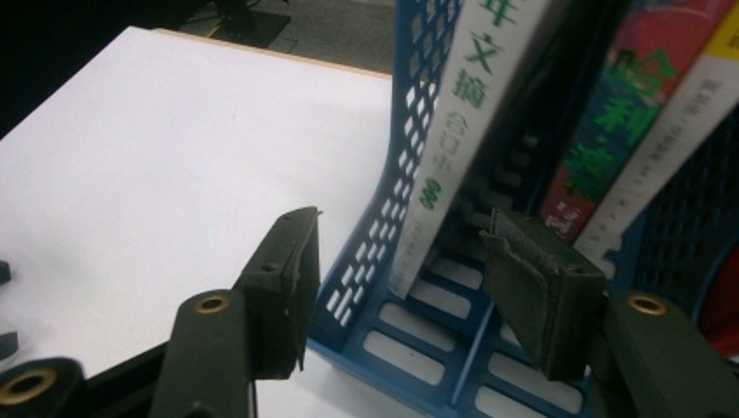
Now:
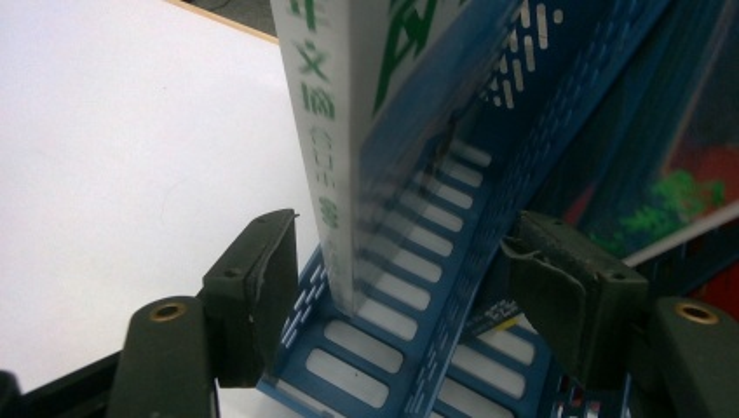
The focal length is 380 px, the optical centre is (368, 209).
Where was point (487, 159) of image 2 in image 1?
[534, 143]
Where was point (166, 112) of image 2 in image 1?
[235, 136]
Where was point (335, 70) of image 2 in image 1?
moved
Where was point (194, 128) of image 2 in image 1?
[258, 145]
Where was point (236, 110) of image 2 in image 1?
[292, 126]
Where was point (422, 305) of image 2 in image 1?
[475, 284]
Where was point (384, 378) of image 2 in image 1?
[440, 357]
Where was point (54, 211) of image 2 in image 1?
[153, 225]
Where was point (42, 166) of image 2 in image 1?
[144, 190]
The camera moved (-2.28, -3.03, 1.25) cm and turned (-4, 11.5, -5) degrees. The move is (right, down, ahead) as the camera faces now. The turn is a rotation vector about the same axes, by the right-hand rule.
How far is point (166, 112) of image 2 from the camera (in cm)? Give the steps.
Same point in image 1: (235, 136)
Lens distortion: small
Corrected for the turn = (235, 136) rotated by (4, -11.5, 5) degrees = (147, 83)
Disparity in y = 83 - 112 = -29 px
Pixels from centre = 83 - 209 = -126 px
Depth = (focal length * move down - pixels from centre * move ahead) / disparity = (380 * (-3.03) - (-126) * 1.25) / (-29) = (-1151.4 - (-157.5)) / (-29) = -993.9 / (-29) = 34.3 cm
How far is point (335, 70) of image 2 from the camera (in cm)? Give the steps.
Same point in image 1: it moved, so can't triangulate
Depth by eye: about 7.9 cm
